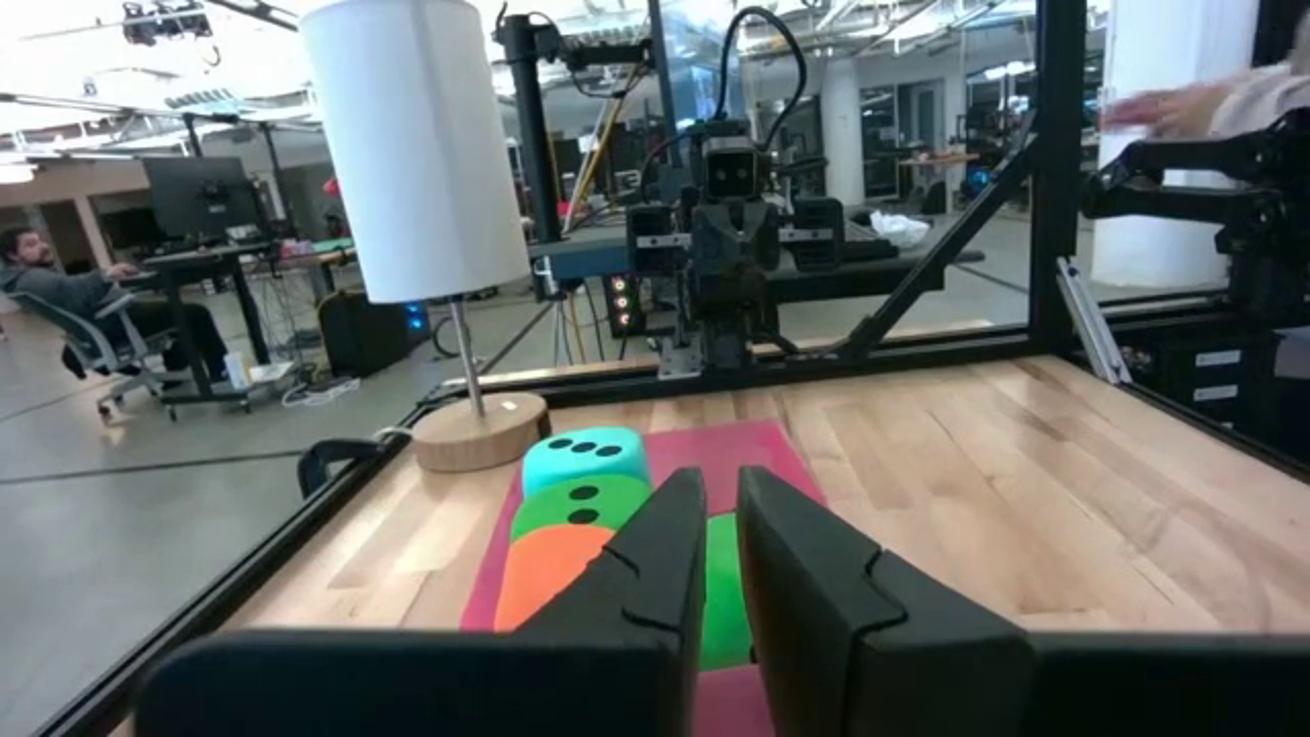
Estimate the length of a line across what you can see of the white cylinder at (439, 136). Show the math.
Real span ~ 14.6 cm
Endpoints: (335, 163), (500, 122)
Span in pixels = sqrt((500 - 335)**2 + (163 - 122)**2) = 170 px
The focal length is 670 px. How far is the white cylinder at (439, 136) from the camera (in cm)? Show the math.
Distance from the camera = focal length * real span / span in pixels = 670 * 14.6 / 170 = 57.5 cm
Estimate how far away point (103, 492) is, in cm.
315.7
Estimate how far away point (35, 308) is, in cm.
387.1
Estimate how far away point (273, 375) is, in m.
4.27
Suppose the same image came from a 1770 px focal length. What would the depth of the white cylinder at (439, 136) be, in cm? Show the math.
Distance from the camera = focal length * real span / span in pixels = 1770 * 14.6 / 170 = 152.0 cm
